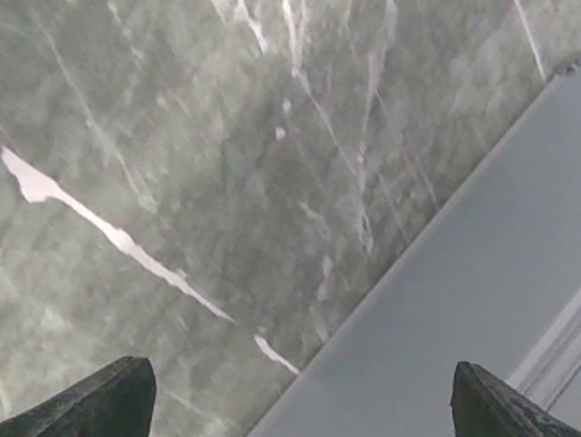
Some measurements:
Not the pixel distance, the real one: how far is the point at (410, 9) from the point at (168, 337) (centimetres)? Digits only. 16.4
From where this photo was taken, how far away is the point at (168, 337) (centimetres)? Digits only. 26.6
Taking depth into account, what's the distance between the point at (362, 113) and the point at (127, 194) (centimetres)? Digits only. 9.9
closer one? the point at (410, 9) / the point at (18, 178) point at (18, 178)
how much further is the point at (362, 113) than the point at (117, 434) from the cam
Measure in centimetres. Digits only. 16.2
How far away does the point at (127, 194) sit from the point where this was shot (centimetres)? Digits only. 25.9
What is the depth value of the point at (524, 128) (centimetres)? Digits only. 30.2
Q: distance between the point at (117, 434) and the point at (18, 178) (centimetres)? Digits only. 14.4
